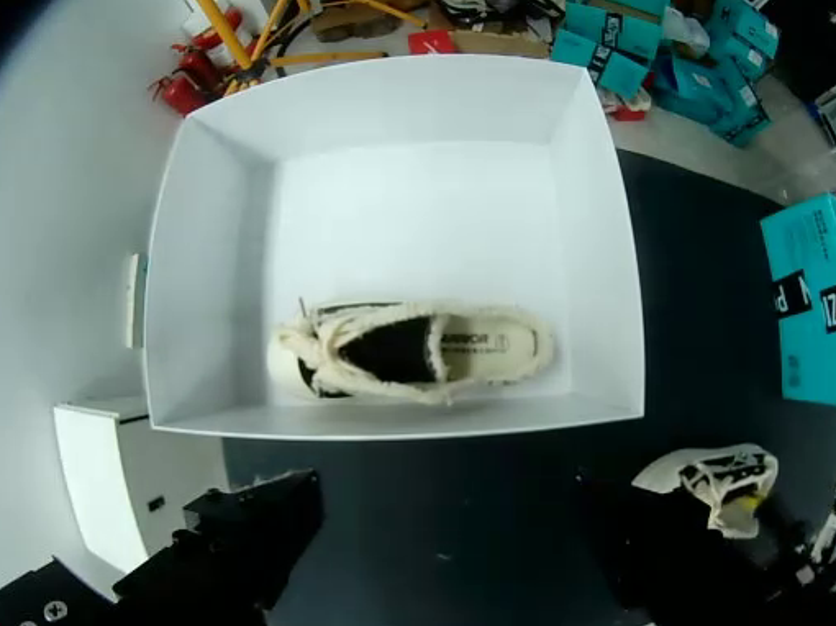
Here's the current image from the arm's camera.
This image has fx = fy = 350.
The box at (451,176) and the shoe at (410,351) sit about 20.2 cm from each other.
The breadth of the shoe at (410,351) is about 7.5 cm.
